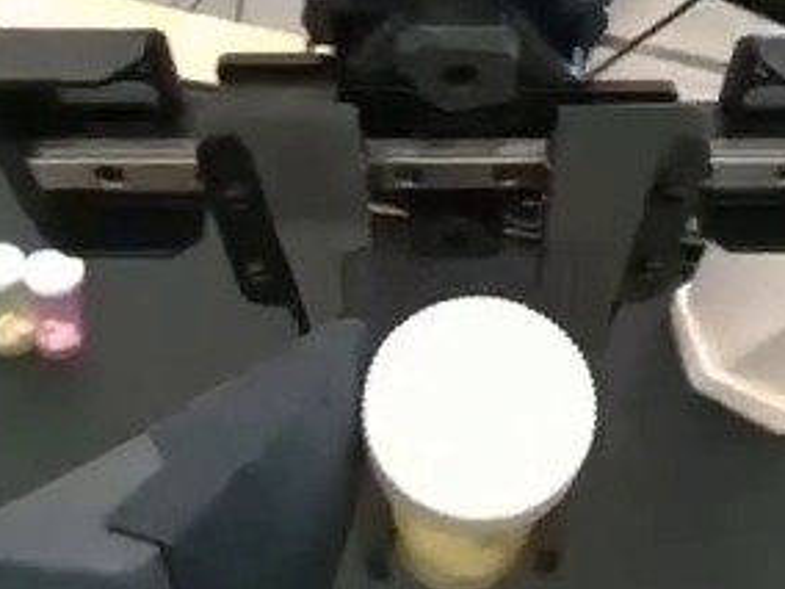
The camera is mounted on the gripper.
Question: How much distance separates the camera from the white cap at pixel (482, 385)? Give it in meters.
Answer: About 0.107 m from the camera.

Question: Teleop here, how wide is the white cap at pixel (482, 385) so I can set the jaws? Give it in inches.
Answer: It's about 1.1 in across.

